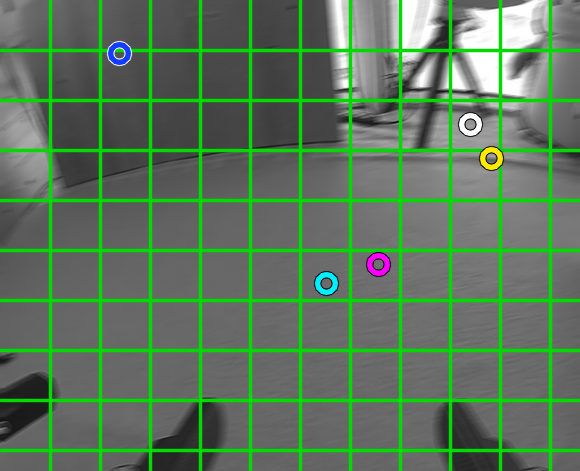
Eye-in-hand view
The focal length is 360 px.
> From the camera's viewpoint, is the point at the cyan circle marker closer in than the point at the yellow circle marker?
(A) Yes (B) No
(A) Yes
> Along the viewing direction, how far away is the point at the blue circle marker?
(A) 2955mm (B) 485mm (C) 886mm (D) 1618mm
(B) 485mm
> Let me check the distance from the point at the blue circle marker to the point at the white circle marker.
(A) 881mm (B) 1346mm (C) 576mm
(C) 576mm
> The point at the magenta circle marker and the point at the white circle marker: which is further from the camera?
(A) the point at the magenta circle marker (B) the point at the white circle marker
(B) the point at the white circle marker
